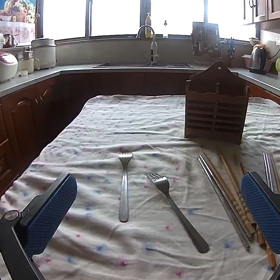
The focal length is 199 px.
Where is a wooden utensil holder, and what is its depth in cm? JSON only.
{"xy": [215, 111], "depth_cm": 44.2}
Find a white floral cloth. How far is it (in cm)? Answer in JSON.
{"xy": [135, 266], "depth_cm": 17.0}
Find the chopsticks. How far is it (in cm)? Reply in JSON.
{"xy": [227, 195], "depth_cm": 28.3}
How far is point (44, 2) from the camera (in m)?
1.918
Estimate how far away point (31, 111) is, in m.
1.115
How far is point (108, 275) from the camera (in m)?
0.154
